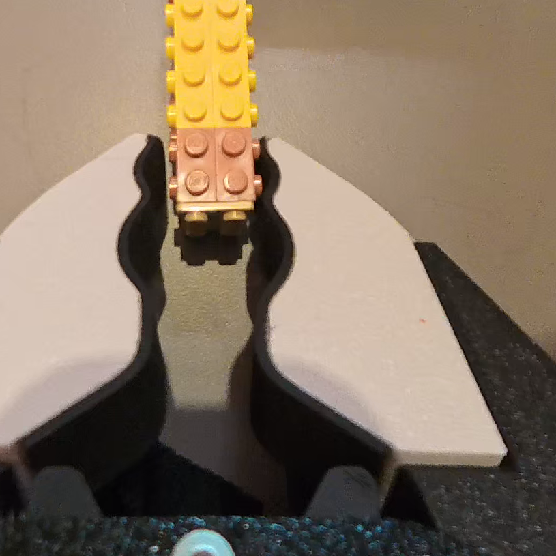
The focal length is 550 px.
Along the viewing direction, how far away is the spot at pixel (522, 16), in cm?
Roughly 16.0cm.
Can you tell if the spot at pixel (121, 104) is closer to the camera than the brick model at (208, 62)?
No
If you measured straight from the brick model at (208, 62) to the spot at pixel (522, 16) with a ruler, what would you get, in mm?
Roughly 102mm.
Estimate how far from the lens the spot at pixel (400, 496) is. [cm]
6.9cm.
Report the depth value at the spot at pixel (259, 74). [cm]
I'd say 14.7cm.
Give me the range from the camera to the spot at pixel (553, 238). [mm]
157mm from the camera.
